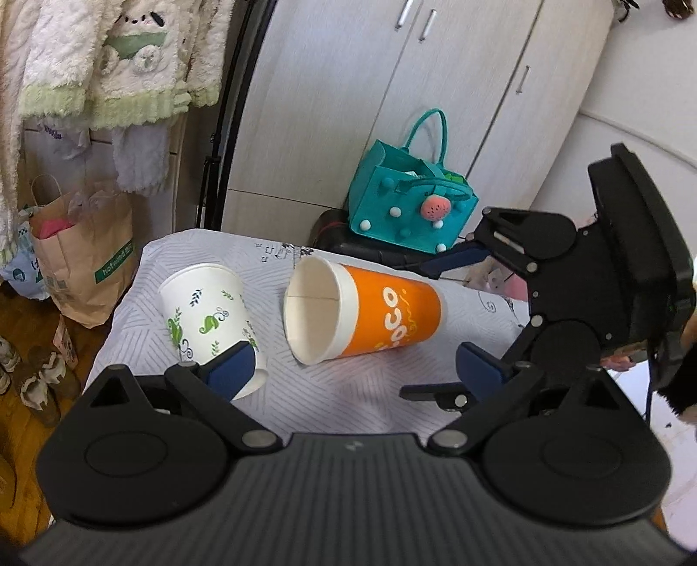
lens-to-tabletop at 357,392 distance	10.1 in.
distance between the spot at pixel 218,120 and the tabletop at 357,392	39.3 in.
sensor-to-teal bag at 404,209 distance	30.3 in.
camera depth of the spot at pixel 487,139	35.5 in.
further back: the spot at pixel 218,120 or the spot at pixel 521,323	The spot at pixel 218,120.
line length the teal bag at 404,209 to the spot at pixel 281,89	17.0 in.
